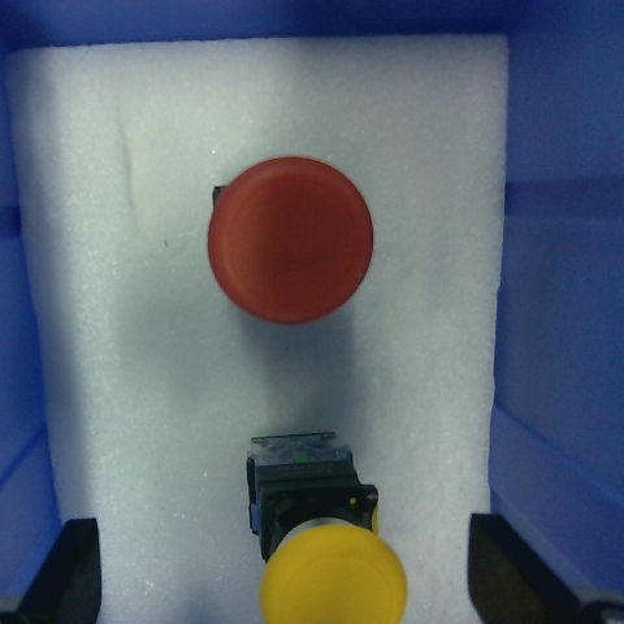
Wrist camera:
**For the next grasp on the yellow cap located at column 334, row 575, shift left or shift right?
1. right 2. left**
1.

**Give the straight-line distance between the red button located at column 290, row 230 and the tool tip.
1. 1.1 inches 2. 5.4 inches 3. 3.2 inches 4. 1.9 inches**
3.

